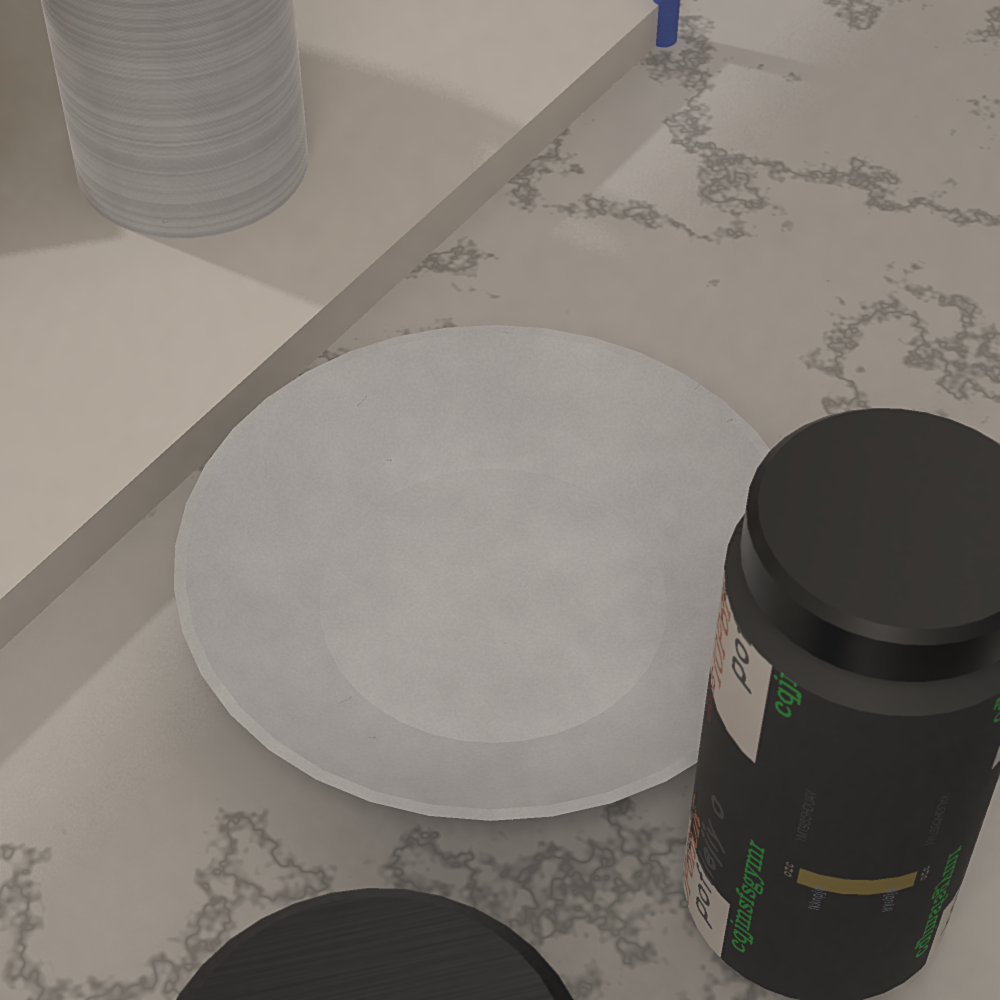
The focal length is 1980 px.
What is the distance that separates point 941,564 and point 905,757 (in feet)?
0.13

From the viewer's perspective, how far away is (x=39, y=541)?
51.5 cm

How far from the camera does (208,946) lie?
1.500 feet

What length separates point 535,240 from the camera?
2.024ft

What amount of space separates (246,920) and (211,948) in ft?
0.03

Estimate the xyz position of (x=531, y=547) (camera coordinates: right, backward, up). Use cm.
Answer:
(0.8, -53.0, -1.3)

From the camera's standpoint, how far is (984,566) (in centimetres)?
35.5

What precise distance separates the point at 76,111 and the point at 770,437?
0.723 feet

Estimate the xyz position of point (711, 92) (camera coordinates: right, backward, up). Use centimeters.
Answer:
(7.1, -66.6, 13.7)

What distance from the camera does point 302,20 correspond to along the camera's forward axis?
2.179ft

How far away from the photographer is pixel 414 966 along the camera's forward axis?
1.092ft

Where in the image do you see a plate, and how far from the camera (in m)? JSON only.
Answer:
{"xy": [470, 569], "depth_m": 0.525}

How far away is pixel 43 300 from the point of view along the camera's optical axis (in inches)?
22.63

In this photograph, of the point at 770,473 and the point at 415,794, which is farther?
the point at 415,794

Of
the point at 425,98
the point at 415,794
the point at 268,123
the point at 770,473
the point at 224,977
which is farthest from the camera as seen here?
the point at 425,98

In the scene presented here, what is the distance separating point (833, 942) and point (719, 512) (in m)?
0.14

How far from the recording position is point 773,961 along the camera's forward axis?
17.07 inches

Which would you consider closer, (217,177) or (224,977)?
(224,977)
